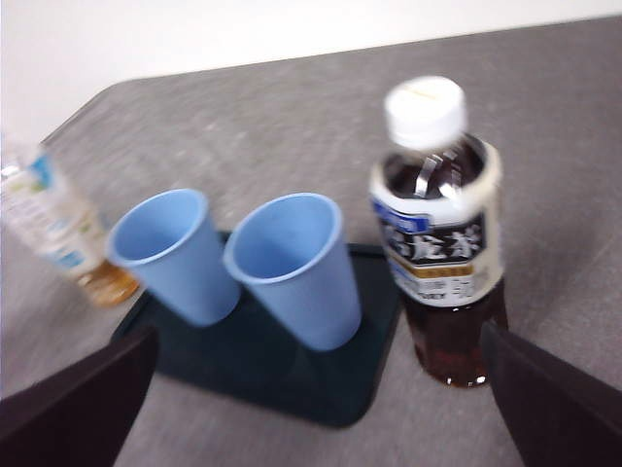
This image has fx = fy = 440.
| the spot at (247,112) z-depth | 26.8 in |
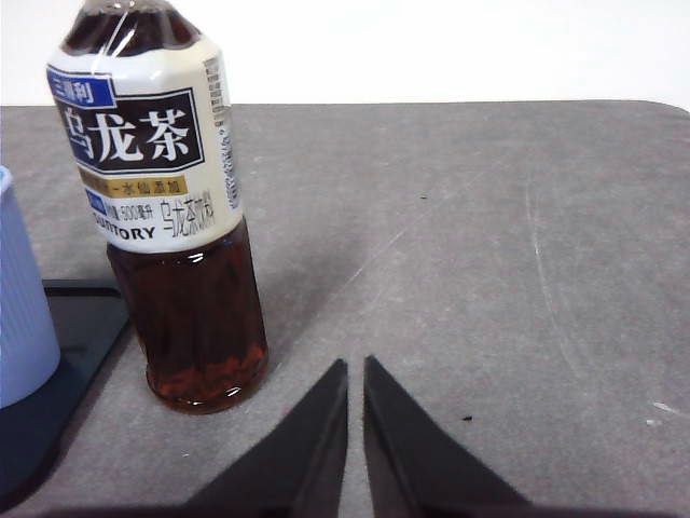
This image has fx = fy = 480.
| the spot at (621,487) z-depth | 8.5 in |
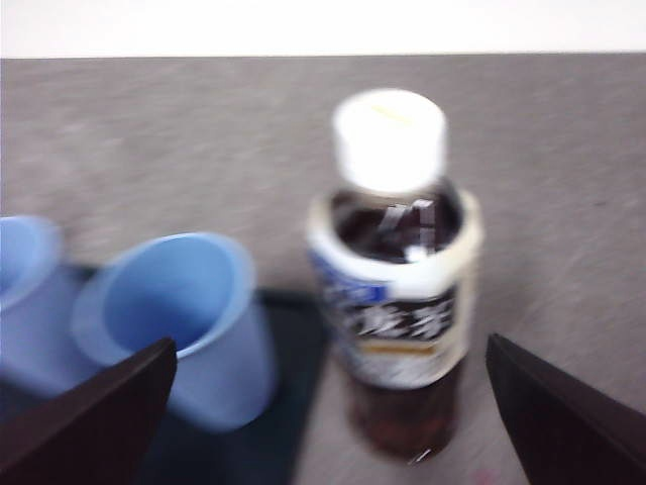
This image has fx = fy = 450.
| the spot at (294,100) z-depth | 22.2 in |
